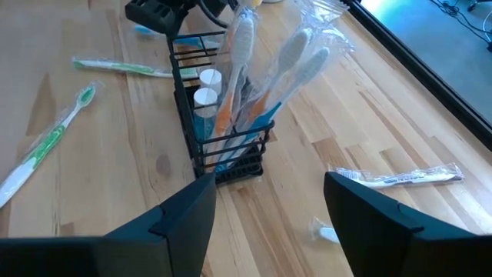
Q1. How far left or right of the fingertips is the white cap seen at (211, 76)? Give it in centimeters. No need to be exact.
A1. Left 5 centimeters

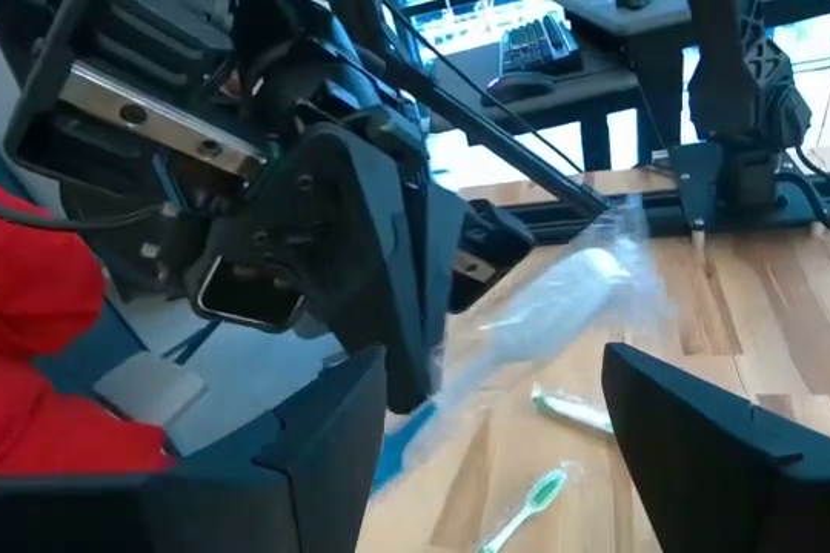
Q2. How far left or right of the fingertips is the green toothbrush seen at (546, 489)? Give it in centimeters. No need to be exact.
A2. Right 5 centimeters

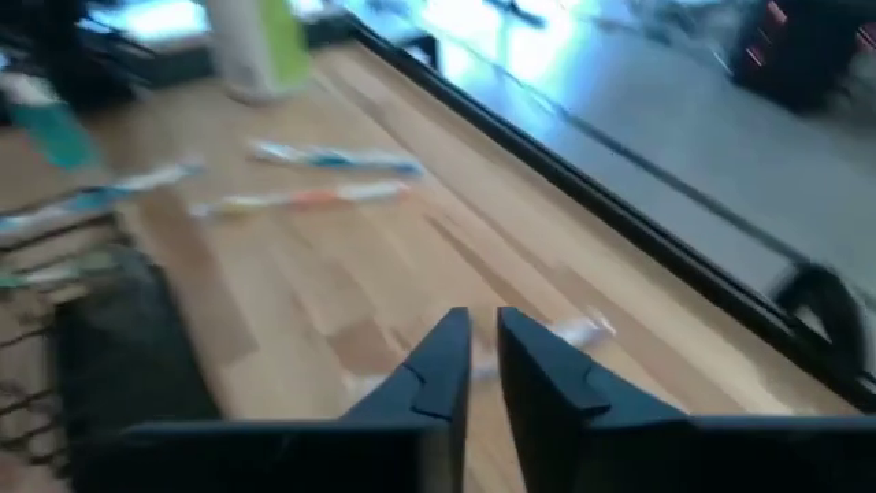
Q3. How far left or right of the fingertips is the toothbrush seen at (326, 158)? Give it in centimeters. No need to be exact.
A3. Left 14 centimeters

